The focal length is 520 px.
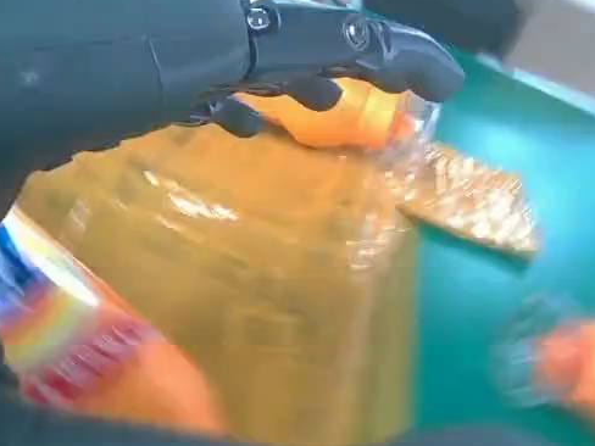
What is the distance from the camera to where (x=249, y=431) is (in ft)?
0.748

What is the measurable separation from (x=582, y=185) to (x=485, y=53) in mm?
307

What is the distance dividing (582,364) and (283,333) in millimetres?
158

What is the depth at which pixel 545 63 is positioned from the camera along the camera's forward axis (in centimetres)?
73.6

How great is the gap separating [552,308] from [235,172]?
0.245 metres

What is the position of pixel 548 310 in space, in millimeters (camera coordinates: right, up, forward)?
(179, -62, 358)

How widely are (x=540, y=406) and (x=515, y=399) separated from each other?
0.017 metres

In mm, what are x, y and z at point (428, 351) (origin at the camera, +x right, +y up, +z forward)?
(77, -75, 298)

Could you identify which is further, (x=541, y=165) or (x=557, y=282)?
(x=541, y=165)

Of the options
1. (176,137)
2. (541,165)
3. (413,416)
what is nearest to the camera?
(413,416)

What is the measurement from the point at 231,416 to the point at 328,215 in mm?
163

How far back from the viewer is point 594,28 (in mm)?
698

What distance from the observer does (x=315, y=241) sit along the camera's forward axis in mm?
333

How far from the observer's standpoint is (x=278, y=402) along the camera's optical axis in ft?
0.796

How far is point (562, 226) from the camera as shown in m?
0.456

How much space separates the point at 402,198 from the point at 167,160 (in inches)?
6.86

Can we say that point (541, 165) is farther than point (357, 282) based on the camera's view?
Yes

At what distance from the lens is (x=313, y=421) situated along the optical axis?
24.1 centimetres

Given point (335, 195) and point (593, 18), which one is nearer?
point (335, 195)

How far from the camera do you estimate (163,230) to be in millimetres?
304

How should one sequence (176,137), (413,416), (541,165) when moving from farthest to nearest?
(541,165) → (176,137) → (413,416)

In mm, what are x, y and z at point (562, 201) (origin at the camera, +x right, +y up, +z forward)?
(261, 21, 491)

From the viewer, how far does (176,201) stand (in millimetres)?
325
